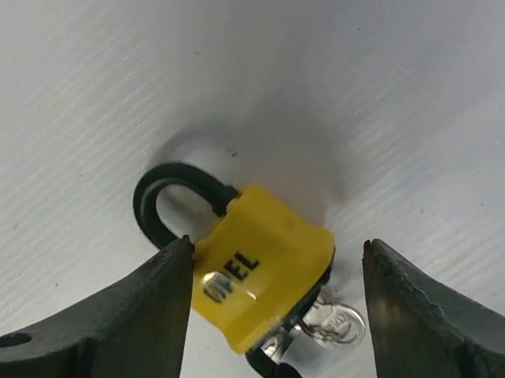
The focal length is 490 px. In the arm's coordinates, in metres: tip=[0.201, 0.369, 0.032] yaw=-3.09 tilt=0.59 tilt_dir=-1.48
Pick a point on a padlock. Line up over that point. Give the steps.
Padlock: pixel (263, 256)
Where the gripper would land: (277, 248)
Gap right in the image ≈ -0.004 m
Gap up in the image ≈ -0.001 m
Image right, in the arm's axes = (cos(yaw), sin(yaw)) = (cos(-3.09), sin(-3.09)) = (-0.999, -0.052)
Image up, in the arm's axes = (-sin(yaw), cos(yaw)) = (0.052, -0.999)
Move = gap right × image right + gap up × image up = -0.004 × (-0.999, -0.052) + (-0.001) × (0.052, -0.999) = (0.004, 0.001) m
Goal = tip + move = (0.201, 0.369) + (0.004, 0.001) = (0.205, 0.370) m
Distance to move = √(0.004² + 0.001²) = 0.004 m
Lined up before moving (within 0.02 m)? 0.004 < 0.02, so yes
